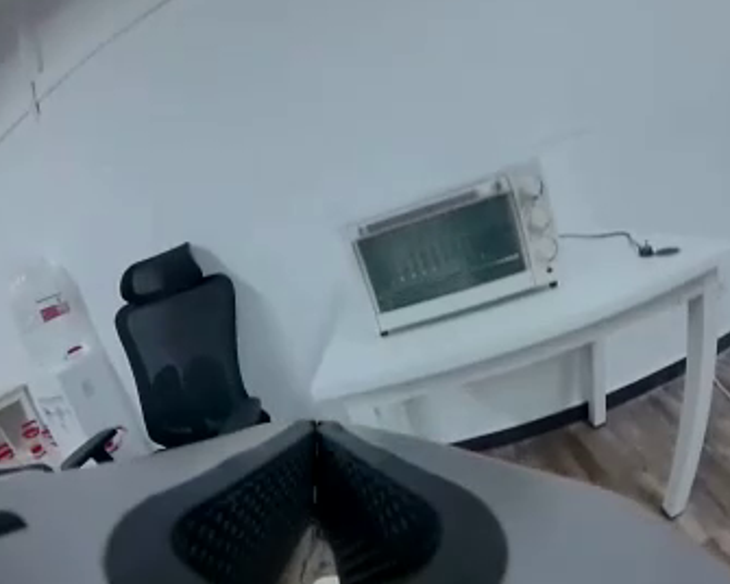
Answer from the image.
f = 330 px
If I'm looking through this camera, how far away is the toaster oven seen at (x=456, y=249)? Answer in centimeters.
Maybe 65.2 cm.

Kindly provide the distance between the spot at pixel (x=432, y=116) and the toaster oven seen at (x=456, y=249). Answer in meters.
Roughly 0.601 m in a straight line.

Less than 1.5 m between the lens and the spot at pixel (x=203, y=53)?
yep

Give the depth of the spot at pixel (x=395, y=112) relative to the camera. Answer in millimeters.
The spot at pixel (x=395, y=112) sits about 1001 mm away.

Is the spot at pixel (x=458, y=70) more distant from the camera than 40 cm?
yep

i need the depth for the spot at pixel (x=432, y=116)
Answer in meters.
About 1.000 m from the camera.

